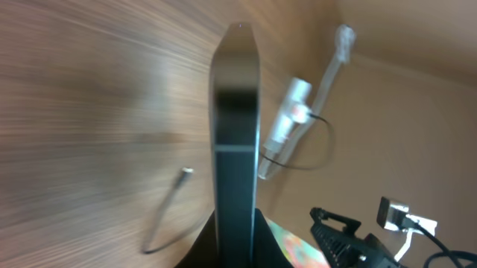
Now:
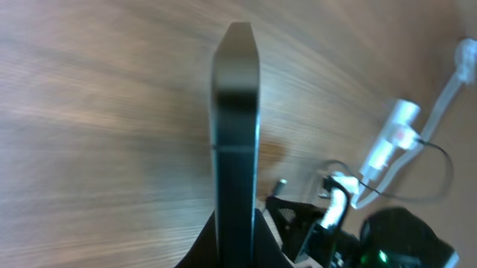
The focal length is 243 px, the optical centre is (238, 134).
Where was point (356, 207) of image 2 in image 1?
[263, 178]
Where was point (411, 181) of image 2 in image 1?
[307, 149]
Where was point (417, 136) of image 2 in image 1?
[308, 111]
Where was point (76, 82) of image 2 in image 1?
out of view
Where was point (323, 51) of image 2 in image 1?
[219, 29]
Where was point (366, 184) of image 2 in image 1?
[271, 159]
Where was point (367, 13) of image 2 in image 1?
out of view
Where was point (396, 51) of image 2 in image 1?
[288, 33]
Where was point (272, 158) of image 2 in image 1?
[173, 145]
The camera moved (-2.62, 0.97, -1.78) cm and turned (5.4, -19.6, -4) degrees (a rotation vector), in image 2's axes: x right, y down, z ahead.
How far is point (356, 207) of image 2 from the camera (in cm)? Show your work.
Same point in image 1: (263, 178)
Lens distortion: small
Corrected for the turn = (263, 178) rotated by (-5.4, 19.6, 4) degrees = (351, 213)
Shift in y = 213 - 207 = 6 px, too small to triangulate
Depth by eye ≈ 69.5 cm
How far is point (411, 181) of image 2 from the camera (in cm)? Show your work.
Same point in image 1: (307, 149)
Lens distortion: small
Corrected for the turn = (307, 149) rotated by (-5.4, 19.6, 4) degrees = (410, 186)
Shift in y = 186 - 181 = 5 px, too small to triangulate
Depth by eye ≈ 84.3 cm
